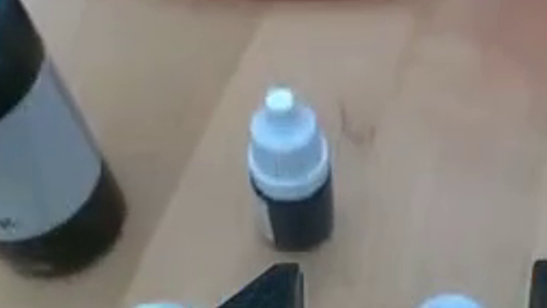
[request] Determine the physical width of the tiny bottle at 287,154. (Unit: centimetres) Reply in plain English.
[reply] The real-world width of the tiny bottle at 287,154 is close to 1.7 cm.
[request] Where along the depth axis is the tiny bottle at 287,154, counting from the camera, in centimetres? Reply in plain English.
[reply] In camera coordinates, the tiny bottle at 287,154 has a depth of 14.5 cm.
